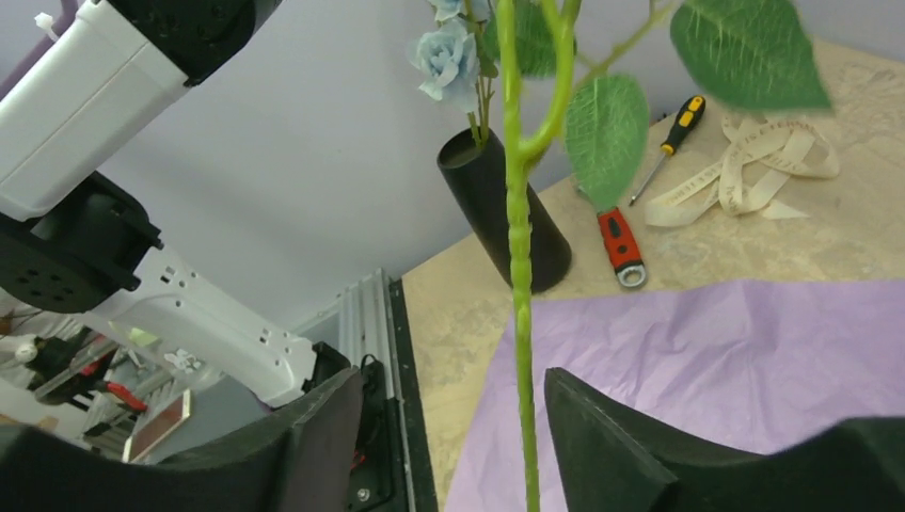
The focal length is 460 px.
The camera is 450 mm above the work surface.
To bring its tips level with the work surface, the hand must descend 338 mm.
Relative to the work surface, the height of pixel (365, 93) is 262 mm.
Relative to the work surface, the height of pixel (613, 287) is 0 mm.
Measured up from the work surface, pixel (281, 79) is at 337 mm.
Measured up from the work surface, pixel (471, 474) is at 18 mm.
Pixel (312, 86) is 308 mm above the work surface.
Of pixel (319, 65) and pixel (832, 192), pixel (319, 65) is higher.
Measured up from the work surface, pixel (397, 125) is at 201 mm.
